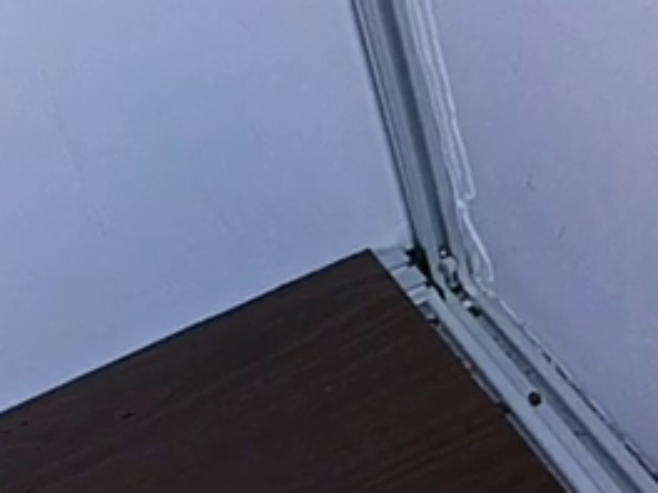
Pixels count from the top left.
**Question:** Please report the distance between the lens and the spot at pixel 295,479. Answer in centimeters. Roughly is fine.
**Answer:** 43 cm

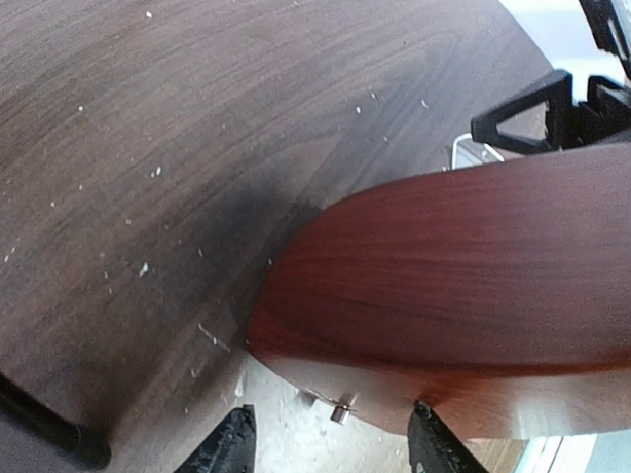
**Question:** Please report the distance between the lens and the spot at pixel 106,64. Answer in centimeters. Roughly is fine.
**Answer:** 15 cm

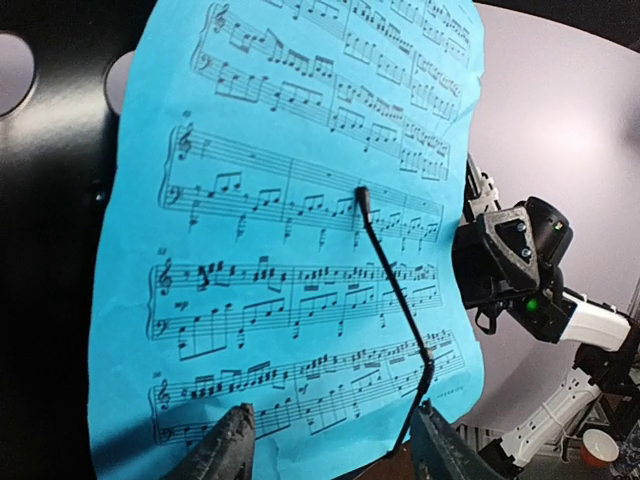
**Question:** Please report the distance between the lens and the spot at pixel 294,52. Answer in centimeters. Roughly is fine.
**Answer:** 12 cm

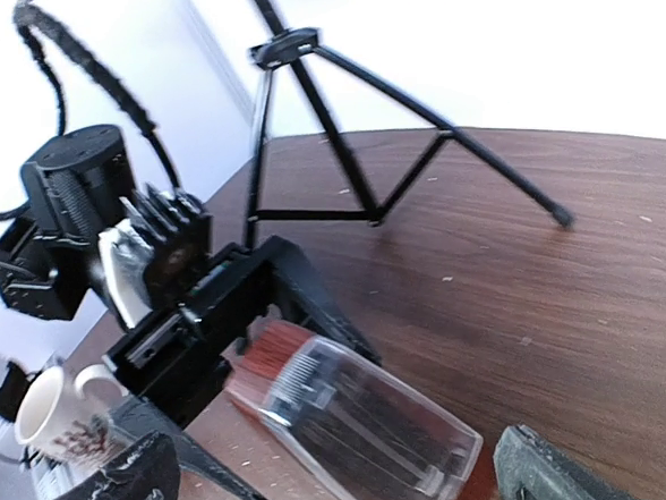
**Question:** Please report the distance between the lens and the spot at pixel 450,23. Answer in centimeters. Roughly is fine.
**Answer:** 45 cm

